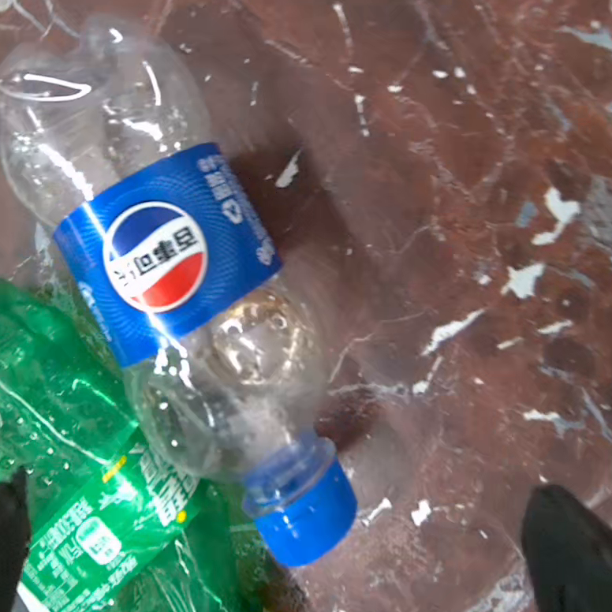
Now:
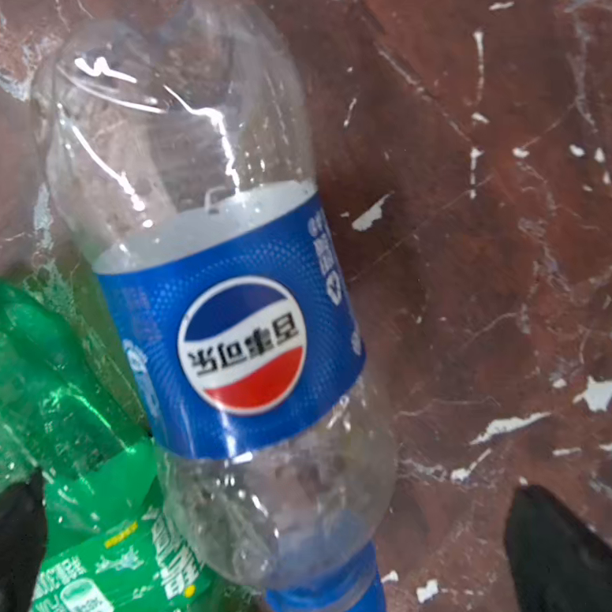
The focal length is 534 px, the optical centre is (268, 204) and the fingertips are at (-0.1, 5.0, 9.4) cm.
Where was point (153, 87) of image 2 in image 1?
[58, 84]
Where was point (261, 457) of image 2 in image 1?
[183, 343]
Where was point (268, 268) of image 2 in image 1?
[163, 195]
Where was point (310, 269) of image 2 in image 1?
[203, 194]
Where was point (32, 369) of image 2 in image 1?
[51, 364]
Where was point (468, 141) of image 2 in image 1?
[351, 91]
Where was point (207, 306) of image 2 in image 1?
[119, 229]
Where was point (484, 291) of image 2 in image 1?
[397, 212]
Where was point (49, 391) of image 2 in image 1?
[66, 381]
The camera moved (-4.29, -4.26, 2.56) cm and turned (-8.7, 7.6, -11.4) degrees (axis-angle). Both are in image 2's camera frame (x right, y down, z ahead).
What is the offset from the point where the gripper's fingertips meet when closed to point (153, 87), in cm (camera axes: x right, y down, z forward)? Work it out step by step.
Same point in image 1: (58, 84)
Lens distortion: small
With the camera's turn undone = (58, 84) rotated by (8.7, -7.6, 11.4) degrees = (-2, -68)
Parallax in x = -2 - 153 = -155 px
Pixels from centre = -2 - 268 = -270 px
Depth = (focal length × move right - pixels from centre × move ahead) / parallax = (534 × (-4.29) - (-270) × 2.56) / (-155) = (-2290.86 - (-691.2)) / (-155) = -1599.66 / (-155) = 10.3 cm
Right of the camera ≈ -2.2 cm
Down from the camera ≈ -2.1 cm
From the fingertips = (right, down, depth) - fingertips = (-2.2, -2.1, 10.3) - (-0.1, 5.0, 9.4) = (-2.1, -7.1, 0.9) cm
Would closing now pinch that exact spot? no
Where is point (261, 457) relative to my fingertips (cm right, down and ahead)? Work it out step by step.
Same point in image 1: (183, 343)
Lens distortion: small
With the camera's turn undone = (183, 343) rotated by (8.7, -7.6, 11.4) degrees = (93, 236)
Parallax in y = 236 - 457 = -221 px
Pixels from centre = 236 - 204 = 32 px
Depth = (focal length × move down - pixels from centre × move ahead) / parallax = (534 × (-4.26) - 32 × 2.56) / (-221) = (-2274.84 - 81.92) / (-221) = -2356.76 / (-221) = 10.7 cm
Right of the camera ≈ -0.1 cm
Down from the camera ≈ 4.7 cm
From the fingertips = (right, down, depth) - fingertips = (-0.1, 4.7, 10.7) - (-0.1, 5.0, 9.4) = (0.0, -0.3, 1.3) cm
Would closing now pinch that exact spot? maybe
